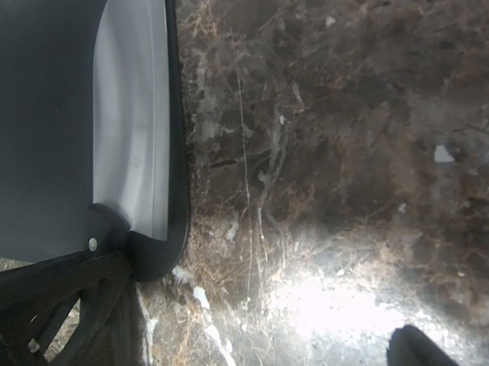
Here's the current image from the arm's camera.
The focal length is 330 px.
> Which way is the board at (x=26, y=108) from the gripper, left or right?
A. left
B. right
A
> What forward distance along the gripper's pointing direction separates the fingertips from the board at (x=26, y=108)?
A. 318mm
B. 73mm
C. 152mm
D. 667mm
C
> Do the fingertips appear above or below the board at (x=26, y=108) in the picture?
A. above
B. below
B
